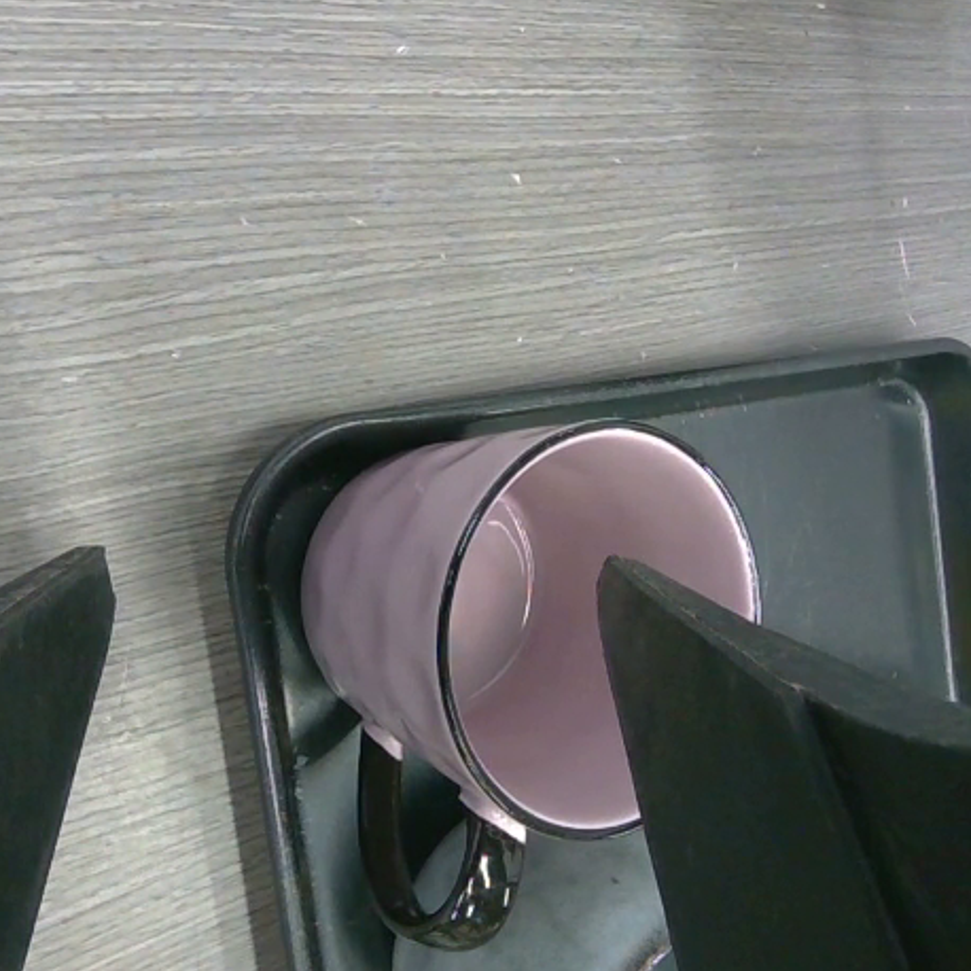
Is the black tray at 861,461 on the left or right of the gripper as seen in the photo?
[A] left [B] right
B
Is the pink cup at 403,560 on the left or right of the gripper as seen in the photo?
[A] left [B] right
B
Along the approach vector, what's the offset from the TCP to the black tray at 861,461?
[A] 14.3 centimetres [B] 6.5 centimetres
A
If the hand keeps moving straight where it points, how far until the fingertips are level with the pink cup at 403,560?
1.6 centimetres
